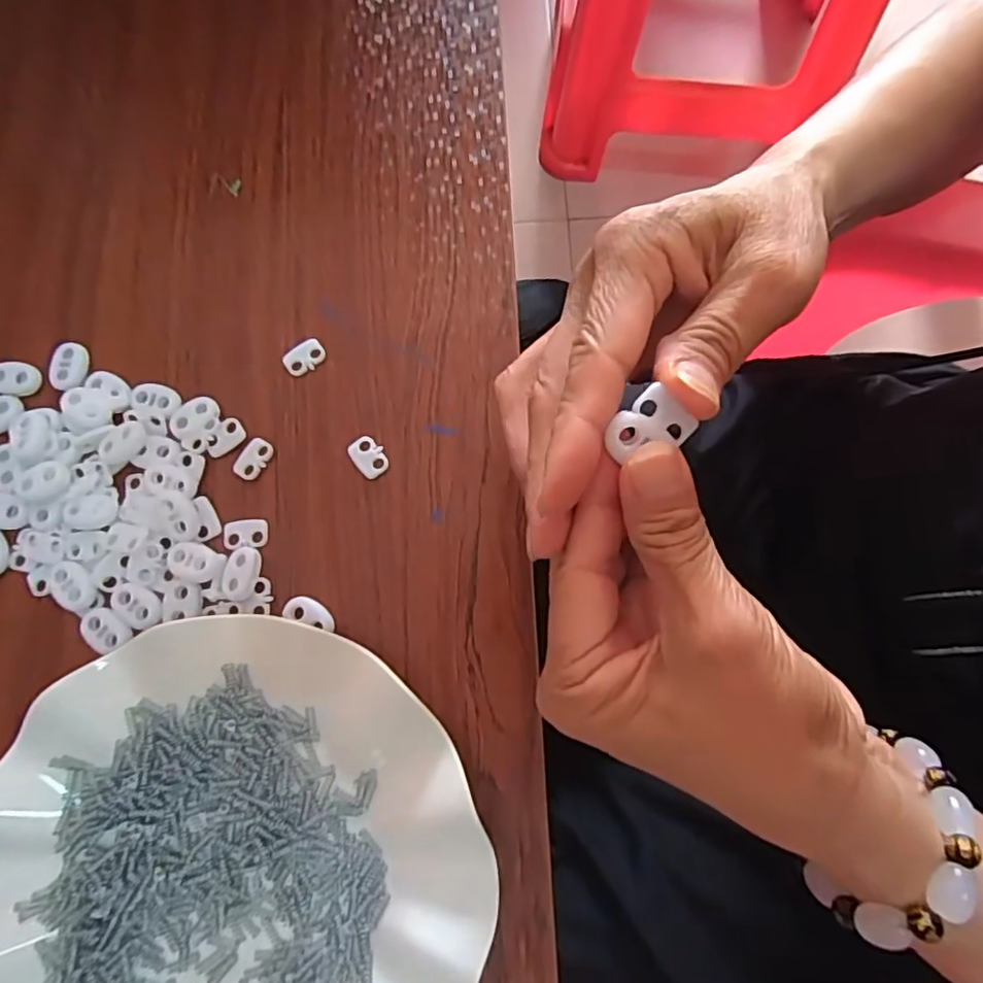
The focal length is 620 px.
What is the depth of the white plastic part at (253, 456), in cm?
27.4
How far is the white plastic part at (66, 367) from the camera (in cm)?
28.4
